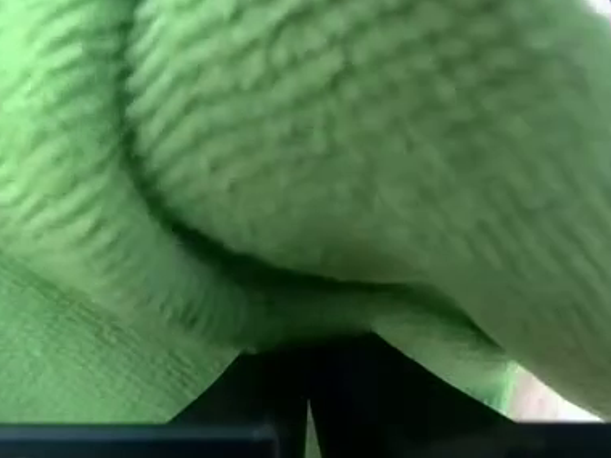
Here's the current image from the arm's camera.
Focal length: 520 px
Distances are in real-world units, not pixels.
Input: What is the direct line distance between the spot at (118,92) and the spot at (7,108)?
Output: 1.5 centimetres.
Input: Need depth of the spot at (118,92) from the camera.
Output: 6.7 centimetres.
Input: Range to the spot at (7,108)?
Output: 6.6 centimetres.
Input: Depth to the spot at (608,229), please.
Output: 6.6 centimetres.
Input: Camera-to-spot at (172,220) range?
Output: 7.8 centimetres.
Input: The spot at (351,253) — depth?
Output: 7.7 centimetres.
